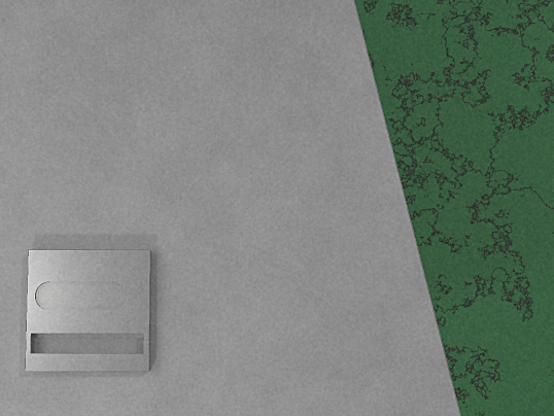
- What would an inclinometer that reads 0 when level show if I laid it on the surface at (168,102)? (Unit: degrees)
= 0
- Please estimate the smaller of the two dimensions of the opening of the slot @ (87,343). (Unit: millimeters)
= 24
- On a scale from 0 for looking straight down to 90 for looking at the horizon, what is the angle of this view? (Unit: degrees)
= 10
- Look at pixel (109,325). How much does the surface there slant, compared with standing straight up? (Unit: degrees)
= 90
